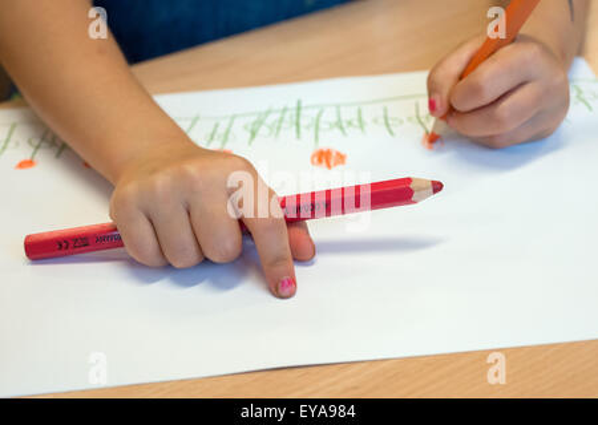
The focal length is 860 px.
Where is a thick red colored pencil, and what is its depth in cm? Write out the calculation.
Pixel: (289, 209)
Edge pixels: (25, 249), (440, 185)
Size in the image = √((440 − 25)² + (249 − 185)²) = 420 px
True size ≈ 17.0 cm
Depth = focal length × true size ÷ size in the image = 860 × 17.0 ÷ 420 = 34.8 cm
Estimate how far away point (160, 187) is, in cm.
34.7
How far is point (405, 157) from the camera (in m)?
0.41
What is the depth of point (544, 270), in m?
0.34
